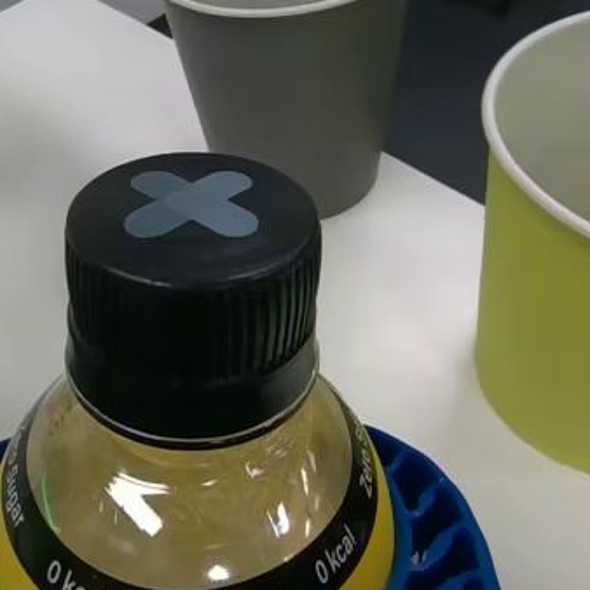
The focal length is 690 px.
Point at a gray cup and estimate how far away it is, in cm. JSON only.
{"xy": [292, 32], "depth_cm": 45.5}
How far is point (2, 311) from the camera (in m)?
0.61
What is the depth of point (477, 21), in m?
2.07
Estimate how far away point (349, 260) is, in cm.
58.5
